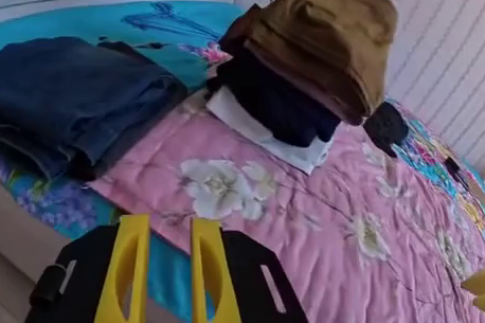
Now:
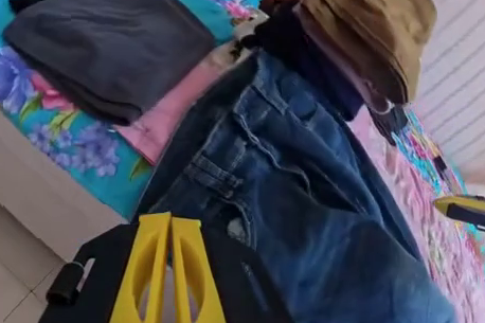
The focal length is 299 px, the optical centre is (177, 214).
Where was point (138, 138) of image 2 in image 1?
[109, 190]
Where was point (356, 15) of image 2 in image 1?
[303, 34]
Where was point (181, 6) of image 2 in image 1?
[146, 61]
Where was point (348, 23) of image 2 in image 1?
[298, 44]
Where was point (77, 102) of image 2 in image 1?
[54, 165]
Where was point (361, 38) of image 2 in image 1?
[315, 55]
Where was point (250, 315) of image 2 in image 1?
on the gripper
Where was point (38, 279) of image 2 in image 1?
out of view
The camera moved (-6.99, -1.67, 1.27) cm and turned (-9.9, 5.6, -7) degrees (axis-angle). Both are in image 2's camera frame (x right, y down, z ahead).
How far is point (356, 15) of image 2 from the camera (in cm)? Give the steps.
In image 1: (303, 34)
Lens distortion: too large to triangulate
Estimated depth ≈ 33.7 cm
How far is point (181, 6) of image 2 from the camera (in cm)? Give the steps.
In image 1: (146, 61)
Lens distortion: too large to triangulate
Estimated depth ≈ 47.5 cm
